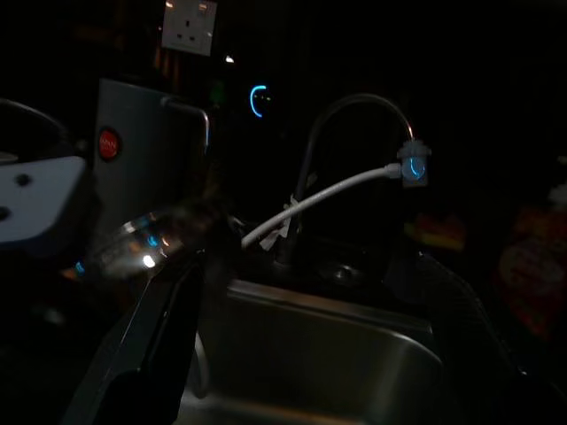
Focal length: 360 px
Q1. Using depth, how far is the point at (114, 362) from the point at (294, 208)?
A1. 40cm.

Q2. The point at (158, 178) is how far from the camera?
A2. 49cm.

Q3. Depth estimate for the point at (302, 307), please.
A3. 53cm.

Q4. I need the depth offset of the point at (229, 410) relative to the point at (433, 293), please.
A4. 43cm.

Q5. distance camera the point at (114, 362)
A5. 6cm.

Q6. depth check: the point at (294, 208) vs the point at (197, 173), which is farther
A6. The point at (197, 173).

